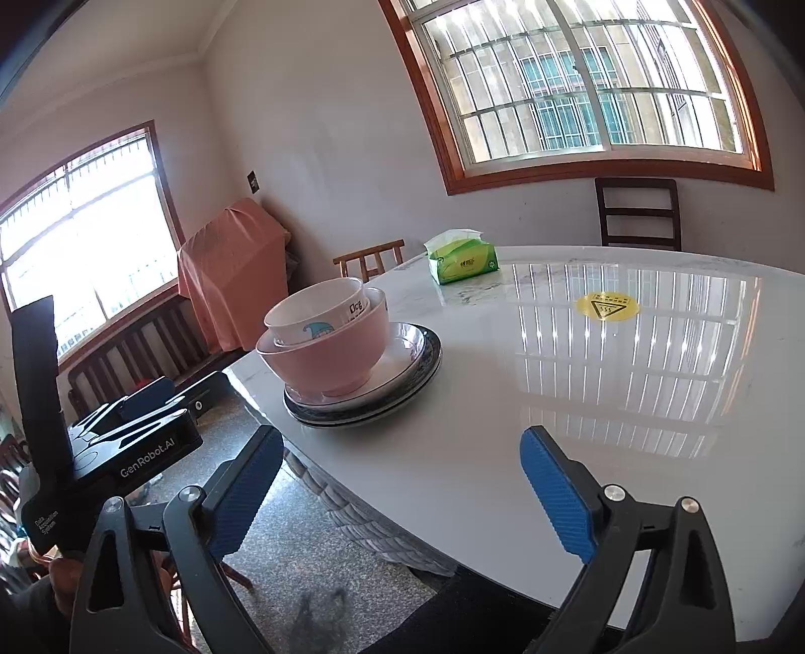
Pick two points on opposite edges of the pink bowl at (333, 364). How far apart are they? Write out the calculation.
Real span ≈ 12.1 cm
Opposite edges: (277, 375), (388, 327)
Apparent span = √((388 - 277)² + (375 - 327)²) = 121 px
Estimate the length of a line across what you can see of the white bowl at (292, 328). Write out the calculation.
Real span ≈ 10.1 cm
Opposite edges: (269, 329), (364, 293)
Apparent span = √((364 - 269)² + (329 - 293)²) = 102 px
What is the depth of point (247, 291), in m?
2.03
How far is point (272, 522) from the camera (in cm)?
100.2
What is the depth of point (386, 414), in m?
0.28
